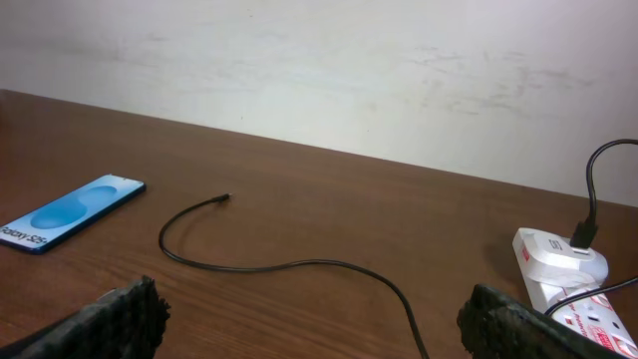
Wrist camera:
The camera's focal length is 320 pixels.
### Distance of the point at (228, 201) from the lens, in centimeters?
45.7

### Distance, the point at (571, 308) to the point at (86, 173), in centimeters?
63.9

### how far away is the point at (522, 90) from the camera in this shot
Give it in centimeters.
51.5

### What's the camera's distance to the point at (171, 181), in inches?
19.4

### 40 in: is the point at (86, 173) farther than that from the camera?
no

